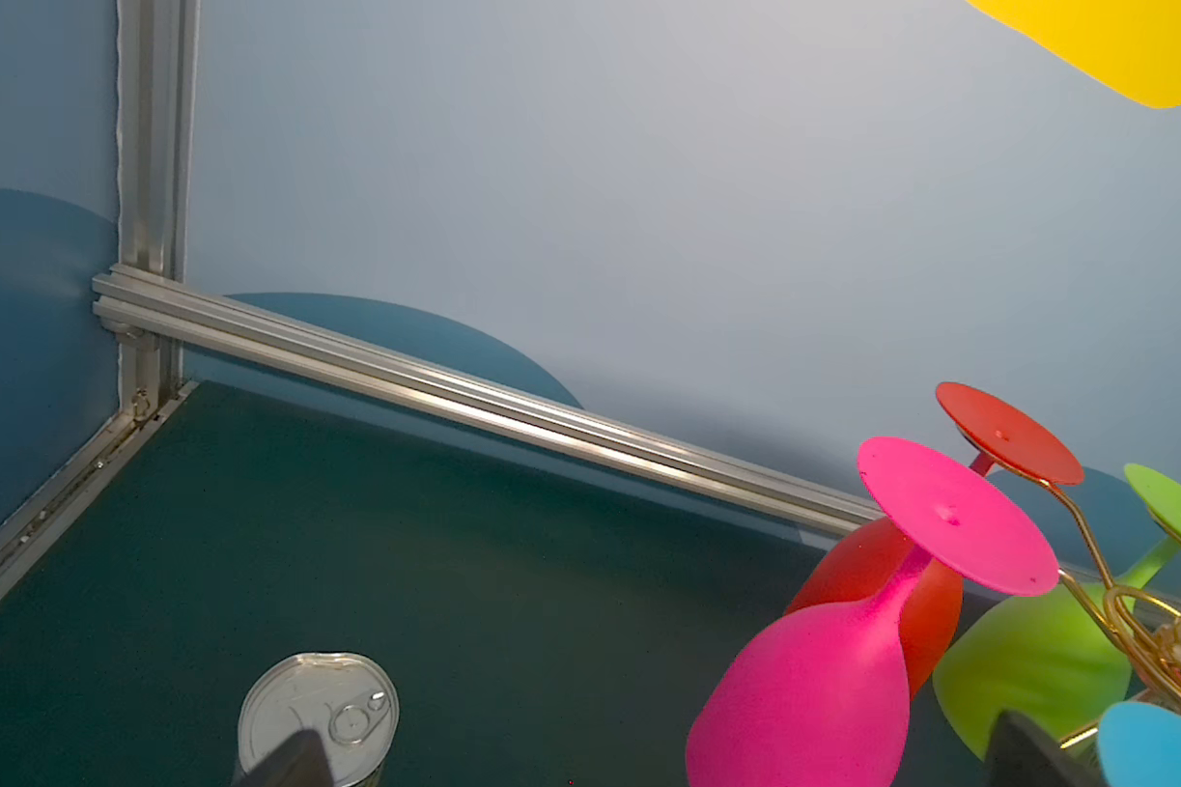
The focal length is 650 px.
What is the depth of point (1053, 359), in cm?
63.0
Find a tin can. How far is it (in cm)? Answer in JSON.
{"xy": [328, 694], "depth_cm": 33.0}
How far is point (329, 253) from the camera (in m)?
0.52
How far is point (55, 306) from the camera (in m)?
0.44
